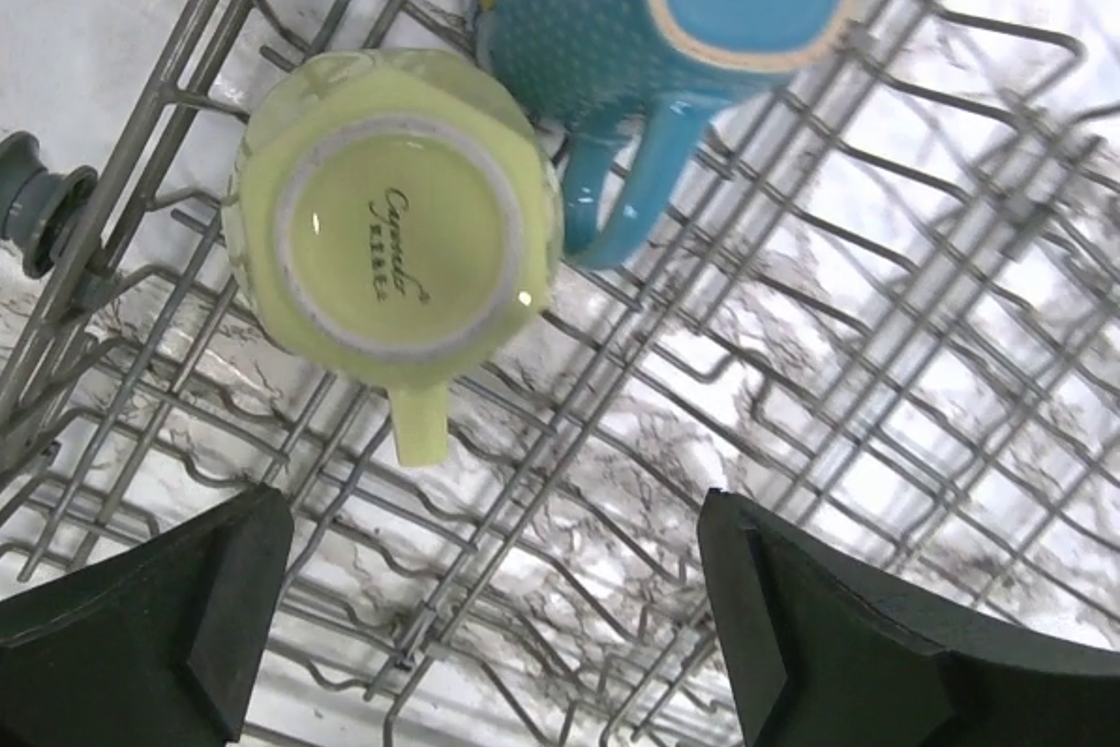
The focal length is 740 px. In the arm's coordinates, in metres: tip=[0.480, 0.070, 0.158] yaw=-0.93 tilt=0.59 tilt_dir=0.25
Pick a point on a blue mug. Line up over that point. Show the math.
Blue mug: pixel (670, 32)
Spot straight below the gripper: (445, 411)
Error right in the picture: about 0.042 m
Error up in the picture: about 0.091 m
Picture right, in the arm's axes = (cos(yaw), sin(yaw)) = (cos(-0.93), sin(-0.93)) = (0.598, -0.802)
Picture up, in the arm's axes = (-sin(yaw), cos(yaw)) = (0.802, 0.598)
Move = error right * picture right + error up * picture up = 0.042 * (0.598, -0.802) + 0.091 * (0.802, 0.598) = (0.098, 0.021) m
Target = tip + move = (0.480, 0.070) + (0.098, 0.021) = (0.578, 0.091) m
Distance to move = sqrt(0.098^2 + 0.021^2) = 0.100 m
Lined up before moving (within 0.02 m)? 0.100 >= 0.02, so no
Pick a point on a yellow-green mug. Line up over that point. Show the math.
Yellow-green mug: pixel (393, 233)
Spot straight below the gripper: (445, 411)
Error right in the picture: about -0.015 m
Error up in the picture: about 0.054 m
Picture right, in the arm's axes = (cos(yaw), sin(yaw)) = (cos(-0.93), sin(-0.93)) = (0.598, -0.802)
Picture up, in the arm's axes = (-sin(yaw), cos(yaw)) = (0.802, 0.598)
Move = error right * picture right + error up * picture up = -0.015 * (0.598, -0.802) + 0.054 * (0.802, 0.598) = (0.034, 0.044) m
Target = tip + move = (0.480, 0.070) + (0.034, 0.044) = (0.514, 0.114) m
Distance to move = sqrt(0.034^2 + 0.044^2) = 0.056 m
Lined up before moving (within 0.02 m)? 0.056 >= 0.02, so no
